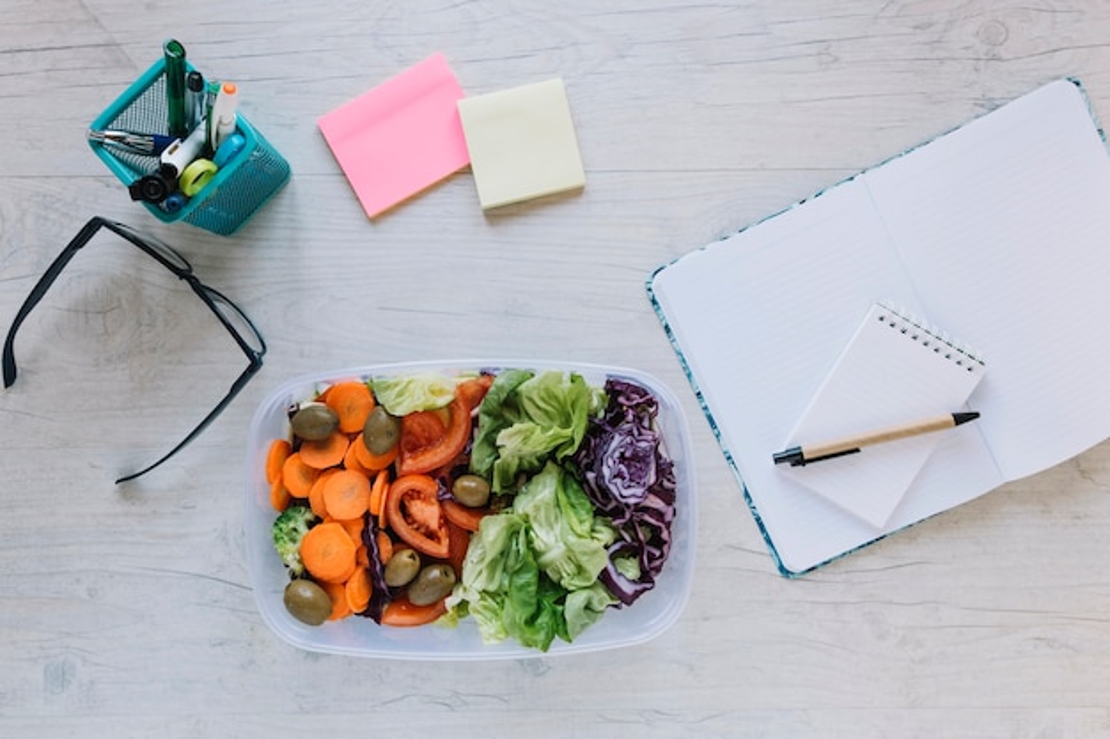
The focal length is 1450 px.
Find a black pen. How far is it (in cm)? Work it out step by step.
Position in the image: (869, 440)
Endpoints: (775, 461), (977, 413)
Span in pixels = sqrt((977 - 775)^2 + (461 - 413)^2) = 208 px
Real span ≈ 13.4 cm
Depth = focal length * real span / span in pixels = 1450 * 13.4 / 208 = 93.4 cm
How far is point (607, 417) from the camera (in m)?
0.905
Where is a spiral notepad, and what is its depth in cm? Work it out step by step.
Position in the image: (880, 401)
Endpoints: (832, 502), (931, 326)
Span in pixels = sqrt((931 - 832)^2 + (502 - 326)^2) = 202 px
Real span ≈ 13.1 cm
Depth = focal length * real span / span in pixels = 1450 * 13.1 / 202 = 94.0 cm
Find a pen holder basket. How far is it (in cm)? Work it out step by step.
Position in the image: (226, 183)
Endpoints: (105, 110), (265, 202)
Span in pixels = sqrt((265 - 105)^2 + (202 - 110)^2) = 185 px
Real span ≈ 11.6 cm
Depth = focal length * real span / span in pixels = 1450 * 11.6 / 185 = 90.9 cm
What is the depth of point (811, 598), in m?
0.959
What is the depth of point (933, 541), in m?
0.960
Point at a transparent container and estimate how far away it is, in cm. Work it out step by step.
Position in the image: (465, 633)
Endpoints: (245, 537), (692, 544)
Span in pixels = sqrt((692 - 245)^2 + (544 - 537)^2) = 447 px
Real span ≈ 28.8 cm
Depth = focal length * real span / span in pixels = 1450 * 28.8 / 447 = 93.4 cm
